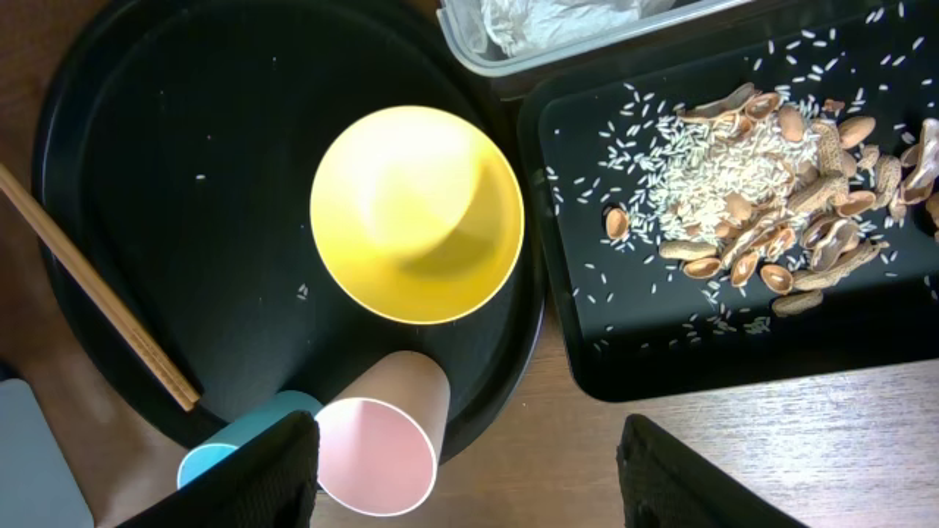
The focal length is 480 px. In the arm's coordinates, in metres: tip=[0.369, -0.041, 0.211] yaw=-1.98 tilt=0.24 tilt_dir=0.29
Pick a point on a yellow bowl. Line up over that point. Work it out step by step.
Yellow bowl: at (415, 200)
Spot straight below the gripper: (518, 245)
Gap right in the image ≈ -0.066 m
Gap up in the image ≈ 0.022 m
Image right, in the arm's axes = (cos(yaw), sin(yaw)) = (cos(-1.98), sin(-1.98)) = (-0.398, -0.917)
Image up, in the arm's axes = (-sin(yaw), cos(yaw)) = (0.917, -0.398)
Move = gap right × image right + gap up × image up = -0.066 × (-0.398, -0.917) + 0.022 × (0.917, -0.398) = (0.046, 0.052) m
Goal = tip + move = (0.369, -0.041) + (0.046, 0.052) = (0.415, 0.011) m
Distance to move = √(0.046² + 0.052²) = 0.069 m
Lined up already (within 0.02 m)? 0.069 ≥ 0.02, so no
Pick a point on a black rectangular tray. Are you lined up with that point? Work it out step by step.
Black rectangular tray: at (637, 358)
Spot straight below the gripper: (518, 245)
Gap right in the image ≈ 0.077 m
Gap up in the image ≈ -0.078 m
Image right, in the arm's axes = (cos(yaw), sin(yaw)) = (cos(-1.98), sin(-1.98)) = (-0.398, -0.917)
Image up, in the arm's axes = (-sin(yaw), cos(yaw)) = (0.917, -0.398)
Move = gap right × image right + gap up × image up = 0.077 × (-0.398, -0.917) + (-0.078) × (0.917, -0.398) = (-0.102, -0.040) m
Goal = tip + move = (0.369, -0.041) + (-0.102, -0.040) = (0.267, -0.081) m
Distance to move = √((-0.102)² + (-0.040)²) = 0.110 m
Lined up (within 0.02 m)? 0.110 ≥ 0.02, so no
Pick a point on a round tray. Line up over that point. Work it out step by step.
Round tray: at (210, 90)
Spot straight below the gripper: (518, 245)
Gap right in the image ≈ -0.205 m
Gap up in the image ≈ 0.091 m
Image right, in the arm's axes = (cos(yaw), sin(yaw)) = (cos(-1.98), sin(-1.98)) = (-0.398, -0.917)
Image up, in the arm's axes = (-sin(yaw), cos(yaw)) = (0.917, -0.398)
Move = gap right × image right + gap up × image up = -0.205 × (-0.398, -0.917) + 0.091 × (0.917, -0.398) = (0.165, 0.152) m
Goal = tip + move = (0.369, -0.041) + (0.165, 0.152) = (0.534, 0.111) m
Distance to move = √(0.165² + 0.152²) = 0.224 m
Lined up already (within 0.02 m)? 0.224 ≥ 0.02, so no
